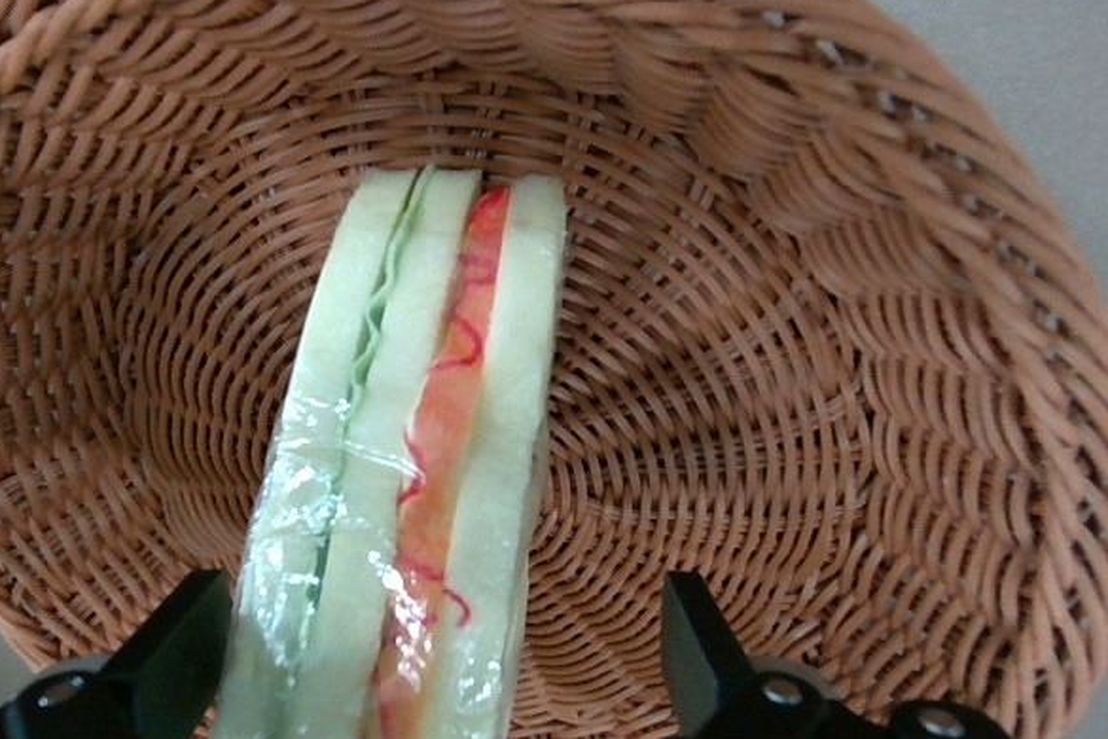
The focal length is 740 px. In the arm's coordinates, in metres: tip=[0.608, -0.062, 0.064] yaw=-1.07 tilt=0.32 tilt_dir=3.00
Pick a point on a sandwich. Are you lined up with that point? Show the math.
Sandwich: pixel (417, 506)
Where the gripper would land: (452, 582)
Gap right in the picture ~ -0.001 m
Gap up in the picture ~ 0.034 m
Picture right, in the arm's axes = (cos(yaw), sin(yaw)) = (cos(-1.07), sin(-1.07)) = (0.480, -0.877)
Picture up, in the arm's axes = (-sin(yaw), cos(yaw)) = (0.877, 0.480)
Move = gap right * picture right + gap up * picture up = -0.001 * (0.480, -0.877) + 0.034 * (0.877, 0.480) = (0.029, 0.017) m
New position = tip + move = (0.608, -0.062) + (0.029, 0.017) = (0.637, -0.045) m
Distance to move = sqrt(0.029**2 + 0.017**2) = 0.034 m
Lined up (within 0.02 m)? 0.034 >= 0.02, so no
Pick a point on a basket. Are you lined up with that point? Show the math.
Basket: pixel (804, 262)
Where the gripper would land: (452, 582)
Gap right in the picture ~ 0.073 m
Gap up in the picture ~ 0.063 m
Picture right, in the arm's axes = (cos(yaw), sin(yaw)) = (cos(-1.07), sin(-1.07)) = (0.480, -0.877)
Picture up, in the arm's axes = (-sin(yaw), cos(yaw)) = (0.877, 0.480)
Move = gap right * picture right + gap up * picture up = 0.073 * (0.480, -0.877) + 0.063 * (0.877, 0.480) = (0.090, -0.034) m
New position = tip + move = (0.608, -0.062) + (0.090, -0.034) = (0.698, -0.096) m
Distance to move = sqrt(0.090**2 + (-0.034)**2) = 0.096 m
Lined up (within 0.02 m)? 0.096 >= 0.02, so no
